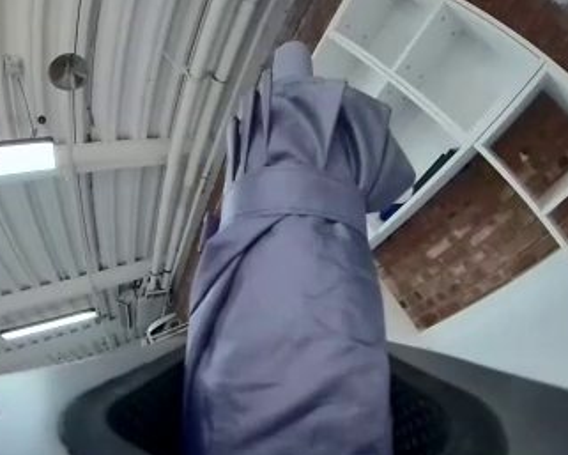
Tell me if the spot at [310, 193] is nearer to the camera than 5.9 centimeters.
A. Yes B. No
B. No
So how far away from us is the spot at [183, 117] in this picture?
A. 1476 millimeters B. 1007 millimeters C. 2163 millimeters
A. 1476 millimeters
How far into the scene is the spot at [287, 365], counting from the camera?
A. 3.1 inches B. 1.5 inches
A. 3.1 inches
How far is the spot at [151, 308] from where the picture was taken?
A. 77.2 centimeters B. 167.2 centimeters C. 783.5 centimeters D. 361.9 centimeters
D. 361.9 centimeters
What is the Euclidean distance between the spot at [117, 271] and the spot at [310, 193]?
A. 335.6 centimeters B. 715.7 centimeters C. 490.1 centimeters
A. 335.6 centimeters
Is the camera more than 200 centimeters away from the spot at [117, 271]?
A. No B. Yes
B. Yes
